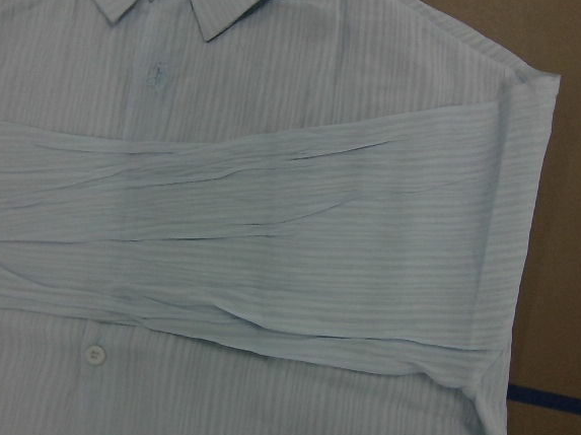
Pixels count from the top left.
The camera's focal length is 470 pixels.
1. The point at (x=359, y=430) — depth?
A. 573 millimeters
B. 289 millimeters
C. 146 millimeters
B
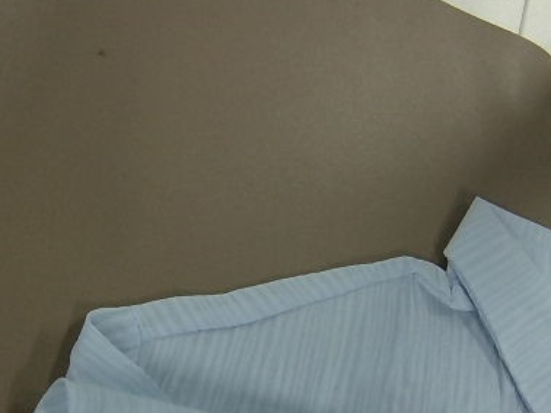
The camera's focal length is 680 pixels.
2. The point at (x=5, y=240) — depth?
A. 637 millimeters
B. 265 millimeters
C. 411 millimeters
B
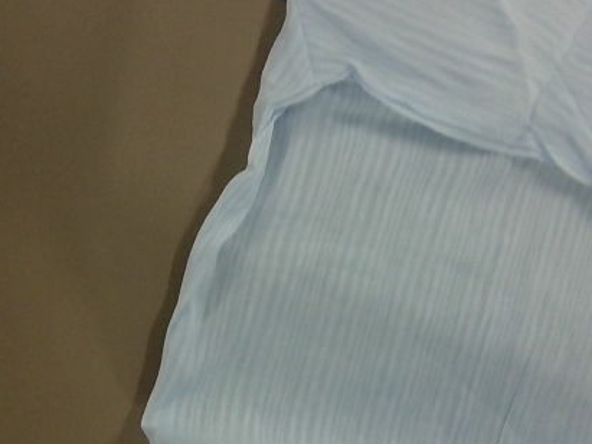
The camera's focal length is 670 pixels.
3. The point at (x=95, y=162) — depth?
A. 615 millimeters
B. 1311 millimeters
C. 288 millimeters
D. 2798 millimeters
C
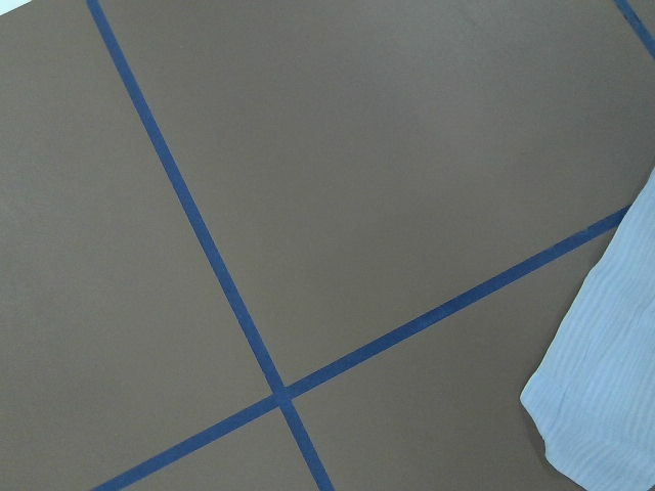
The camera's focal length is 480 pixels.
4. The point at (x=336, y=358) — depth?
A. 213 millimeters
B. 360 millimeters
B
